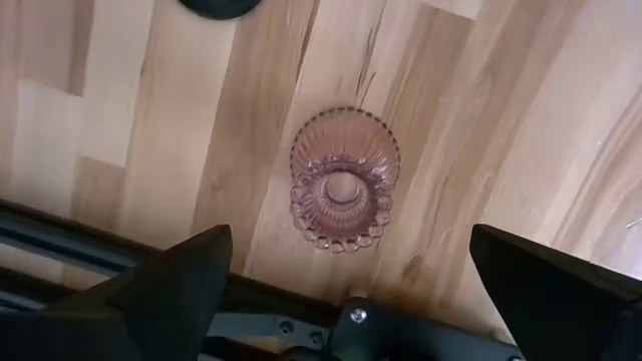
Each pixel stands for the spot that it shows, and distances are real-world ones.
distance from pixel (286, 48) to pixel (292, 300) is roughly 0.171 metres
Of pixel (133, 278) and pixel (75, 175), the camera is closer to pixel (133, 278).
The straight-line distance between pixel (133, 278) and pixel (412, 144) is 0.178 metres.
Seen from the camera, pixel (286, 48) lies at a depth of 0.205 metres.
The camera sees pixel (292, 300) at a depth of 0.236 metres.
